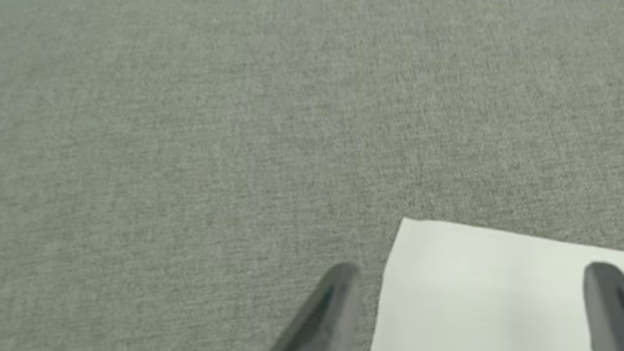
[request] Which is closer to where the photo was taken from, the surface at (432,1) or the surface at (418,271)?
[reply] surface at (418,271)
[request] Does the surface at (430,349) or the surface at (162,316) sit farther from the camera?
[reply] surface at (162,316)
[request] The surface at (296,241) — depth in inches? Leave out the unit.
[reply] 6.7
